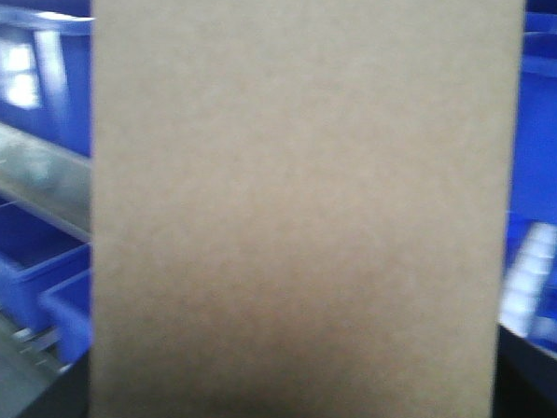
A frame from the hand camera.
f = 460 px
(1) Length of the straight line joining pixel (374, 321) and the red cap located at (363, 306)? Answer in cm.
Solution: I don't see any red cap in this image.
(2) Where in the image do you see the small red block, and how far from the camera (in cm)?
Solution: I can't answer that: there isn't a small red block in the photo.
(3) Can you see the plain tan cardboard box?
Solution: Yes
(4) What's the as-the-crow-flies distance from pixel (234, 86) to pixel (106, 94)? Answer in cm.
Solution: 2 centimetres
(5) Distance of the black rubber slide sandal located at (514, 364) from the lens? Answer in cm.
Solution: I'd need a view that shows the black rubber slide sandal, and this one doesn't.
(6) What's the camera depth reading for pixel (215, 209)? Answer in cm.
Solution: 7 centimetres
